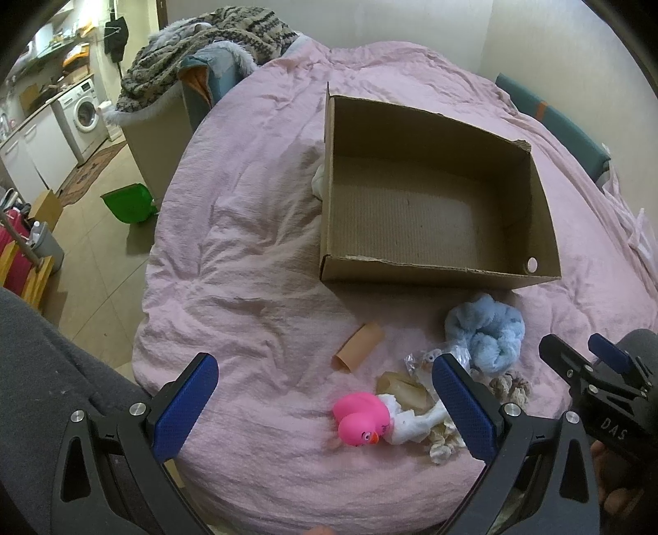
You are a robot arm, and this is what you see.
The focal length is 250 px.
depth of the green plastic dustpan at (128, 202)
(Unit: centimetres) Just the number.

79.2

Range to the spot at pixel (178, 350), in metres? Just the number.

0.221

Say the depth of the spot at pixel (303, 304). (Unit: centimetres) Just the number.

24.8

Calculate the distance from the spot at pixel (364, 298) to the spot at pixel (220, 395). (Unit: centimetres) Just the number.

17.2

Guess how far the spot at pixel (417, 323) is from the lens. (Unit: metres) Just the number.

0.253

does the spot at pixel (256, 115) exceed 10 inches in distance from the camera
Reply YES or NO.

YES

